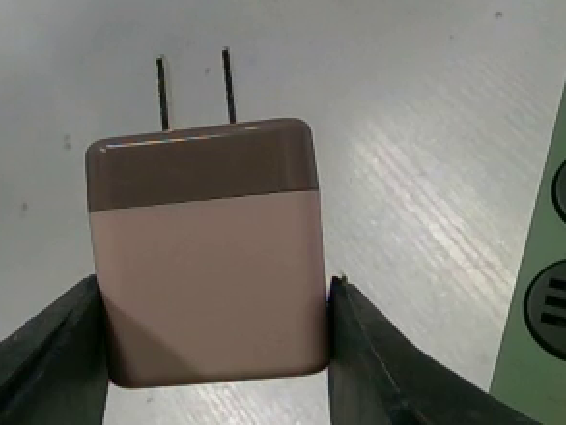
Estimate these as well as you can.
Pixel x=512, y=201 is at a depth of 0.315 m.
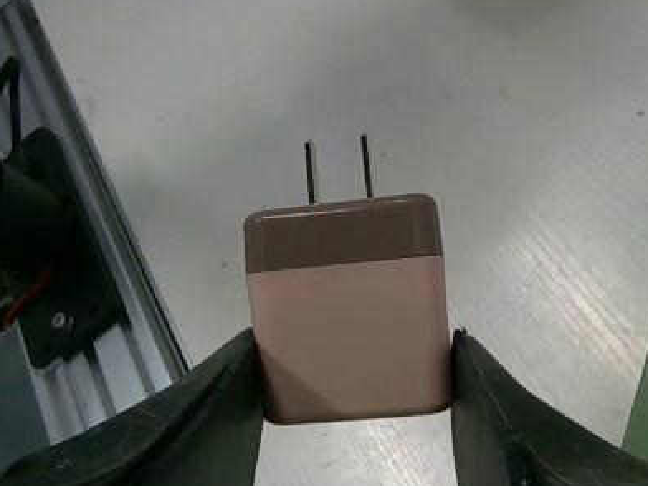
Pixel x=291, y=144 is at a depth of 0.423 m.
